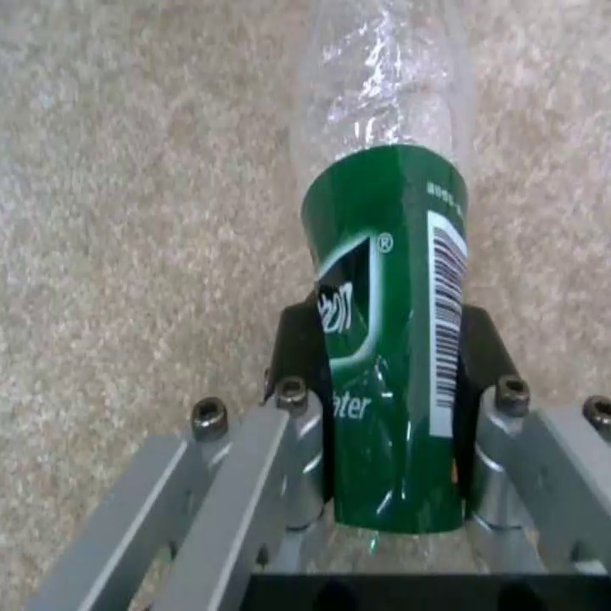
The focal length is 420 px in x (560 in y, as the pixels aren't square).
The green label width, in cm? 3.3 centimeters.
Give an estimate of the distance between the green label at (x=386, y=210) and the bottle at (x=380, y=142). Give it in cm. 1.5 centimeters.
What depth does the camera see the green label at, in cm? 10.1 centimeters.
